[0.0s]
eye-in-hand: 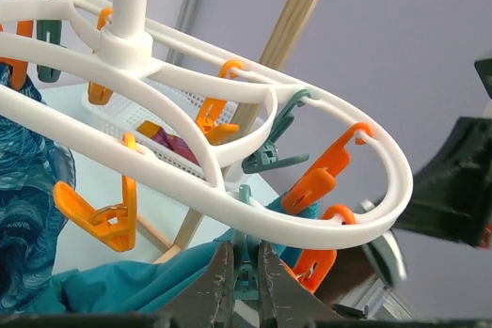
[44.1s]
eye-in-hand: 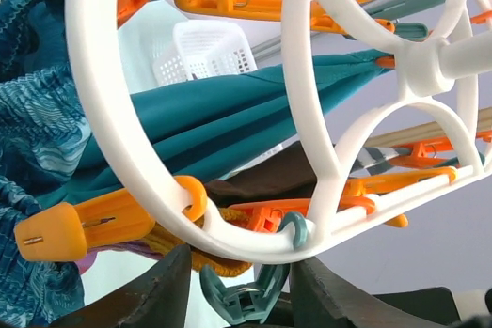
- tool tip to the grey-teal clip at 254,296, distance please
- 0.8 inches.
